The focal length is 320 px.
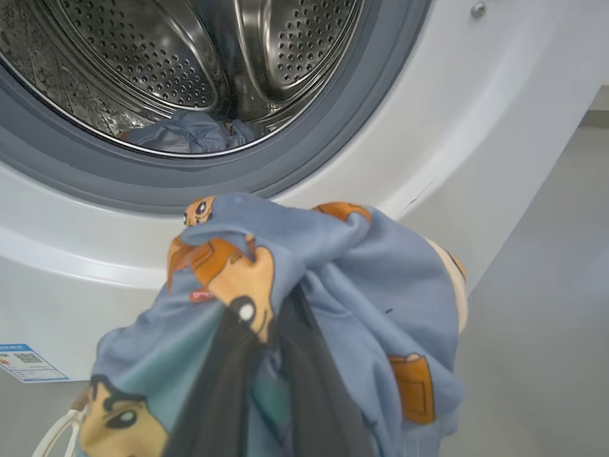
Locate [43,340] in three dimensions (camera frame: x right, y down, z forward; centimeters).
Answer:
(-29.0, 12.5, 32.7)

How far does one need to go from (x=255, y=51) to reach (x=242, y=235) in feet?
1.594

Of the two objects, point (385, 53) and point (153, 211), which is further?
point (153, 211)

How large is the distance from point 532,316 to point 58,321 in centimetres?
66.9

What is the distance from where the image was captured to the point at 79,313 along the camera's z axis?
30.2cm

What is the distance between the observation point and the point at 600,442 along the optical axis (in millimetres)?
408

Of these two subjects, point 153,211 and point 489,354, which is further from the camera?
point 489,354

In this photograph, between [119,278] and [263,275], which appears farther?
[119,278]

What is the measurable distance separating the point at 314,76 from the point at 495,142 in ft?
1.182

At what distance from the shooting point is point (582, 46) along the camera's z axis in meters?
0.190

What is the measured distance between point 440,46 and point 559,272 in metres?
0.604

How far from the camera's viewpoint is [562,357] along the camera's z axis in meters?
0.493

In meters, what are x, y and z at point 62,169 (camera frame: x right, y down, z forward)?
(-0.177, -0.043, 0.215)

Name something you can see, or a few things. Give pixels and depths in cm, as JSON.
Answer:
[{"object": "blue label", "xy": [20, 363], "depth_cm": 35.8}, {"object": "grey gasket", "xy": [76, 171], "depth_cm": 21.9}]

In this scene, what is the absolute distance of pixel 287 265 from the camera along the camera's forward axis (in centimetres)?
7.6

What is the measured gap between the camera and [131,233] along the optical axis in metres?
0.265

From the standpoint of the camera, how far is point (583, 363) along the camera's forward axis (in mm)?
486

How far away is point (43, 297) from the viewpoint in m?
0.278
